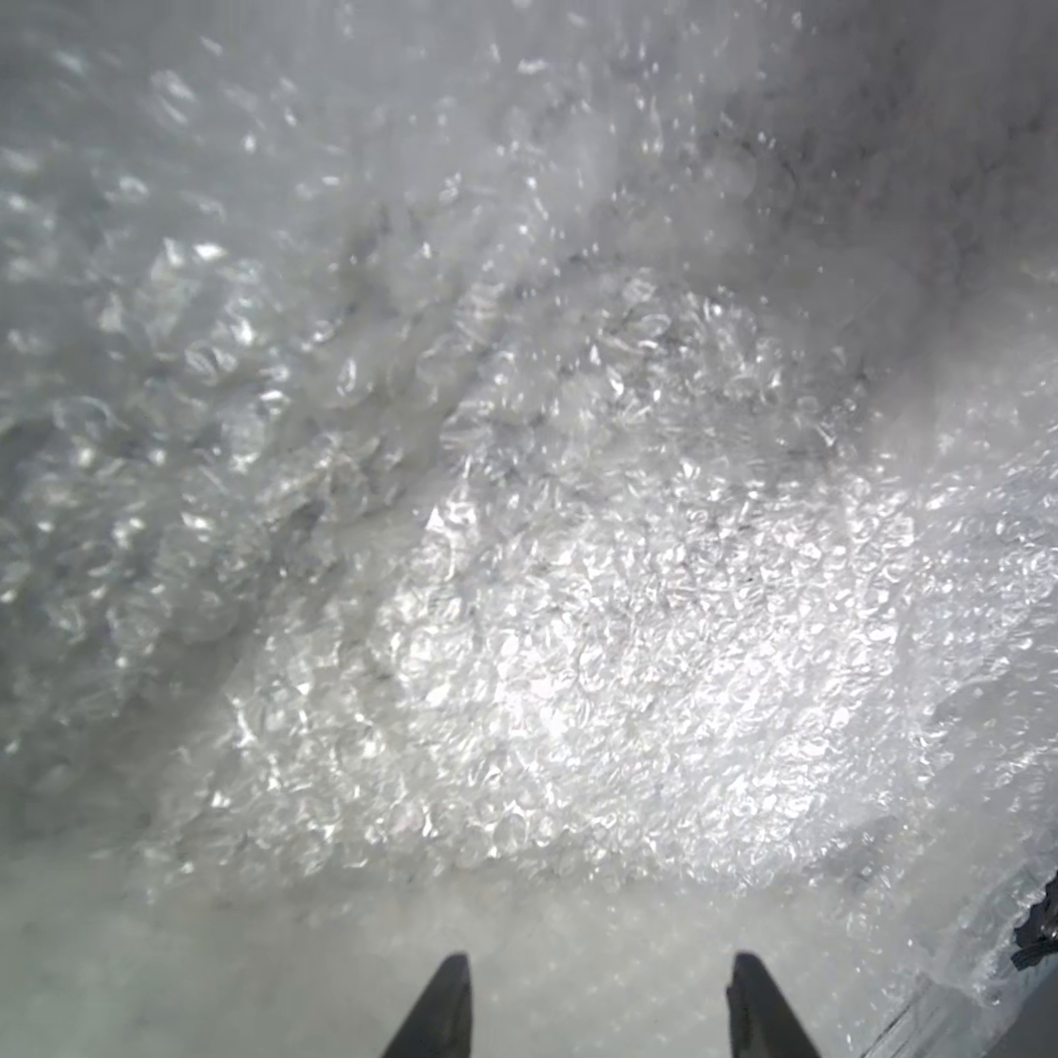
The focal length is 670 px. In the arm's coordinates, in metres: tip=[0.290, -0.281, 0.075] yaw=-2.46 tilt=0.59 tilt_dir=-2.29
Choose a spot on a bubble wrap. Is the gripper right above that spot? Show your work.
Bubble wrap: pixel (364, 450)
Where the gripper would land: (427, 763)
Gap right in the image ≈ -0.006 m
Gap up in the image ≈ 0.063 m
Image right, in the arm's axes = (cos(yaw), sin(yaw)) = (cos(-2.46), sin(-2.46)) = (-0.777, -0.630)
Image up, in the arm's axes = (-sin(yaw), cos(yaw)) = (0.630, -0.777)
Move = gap right × image right + gap up × image up = -0.006 × (-0.777, -0.630) + 0.063 × (0.630, -0.777) = (0.044, -0.045) m
Target = tip + move = (0.290, -0.281) + (0.044, -0.045) = (0.334, -0.326) m
Length of the move = √(0.044² + (-0.045)²) = 0.063 m
Lined up (within 0.02 m)? 0.063 ≥ 0.02, so no
